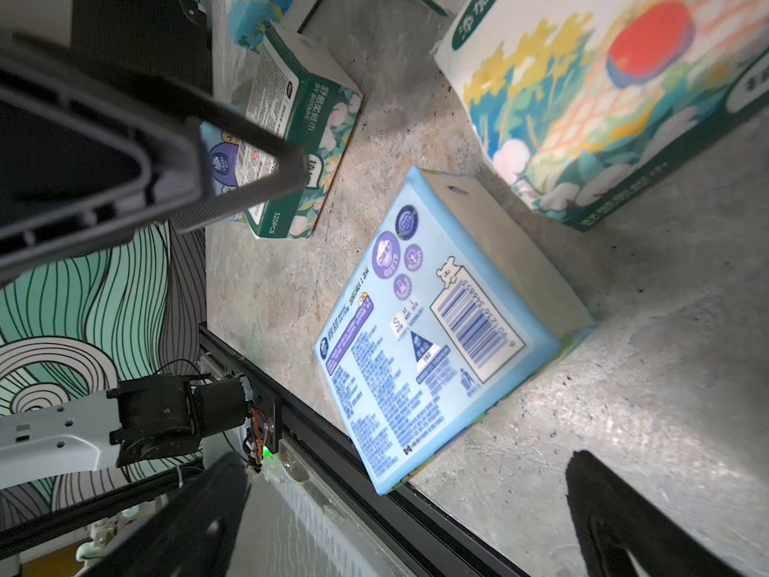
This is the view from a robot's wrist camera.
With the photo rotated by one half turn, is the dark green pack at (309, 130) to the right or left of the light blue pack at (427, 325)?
Right
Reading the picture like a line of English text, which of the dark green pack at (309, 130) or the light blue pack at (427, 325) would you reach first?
The dark green pack
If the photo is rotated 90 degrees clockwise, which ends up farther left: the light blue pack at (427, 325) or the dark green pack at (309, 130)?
The light blue pack
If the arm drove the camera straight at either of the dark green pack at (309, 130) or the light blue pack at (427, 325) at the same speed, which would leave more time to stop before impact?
The dark green pack
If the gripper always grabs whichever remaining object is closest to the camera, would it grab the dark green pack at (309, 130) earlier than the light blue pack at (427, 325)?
No
